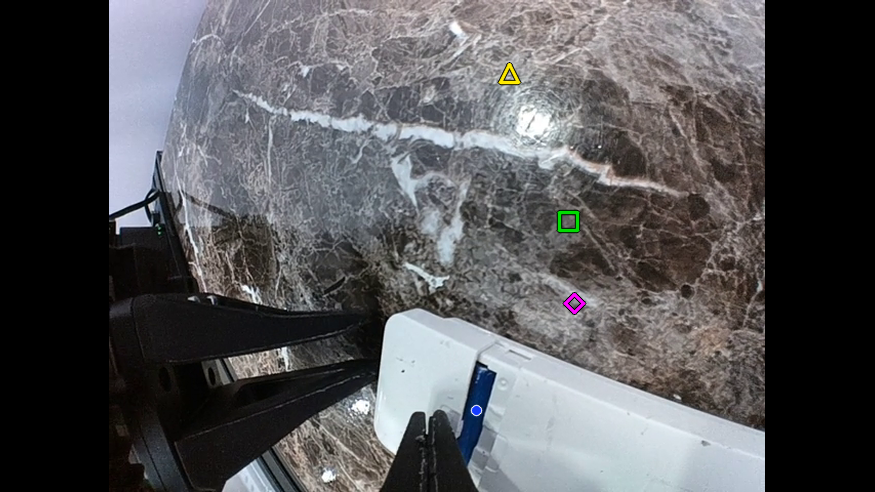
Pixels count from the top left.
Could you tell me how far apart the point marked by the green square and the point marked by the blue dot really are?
5.6 cm.
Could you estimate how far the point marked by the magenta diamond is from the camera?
8.7 cm.
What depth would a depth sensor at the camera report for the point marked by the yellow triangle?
9.6 cm.
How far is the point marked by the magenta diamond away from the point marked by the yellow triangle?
7.0 cm.
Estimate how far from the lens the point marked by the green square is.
8.8 cm.
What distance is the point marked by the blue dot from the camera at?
8.8 cm.
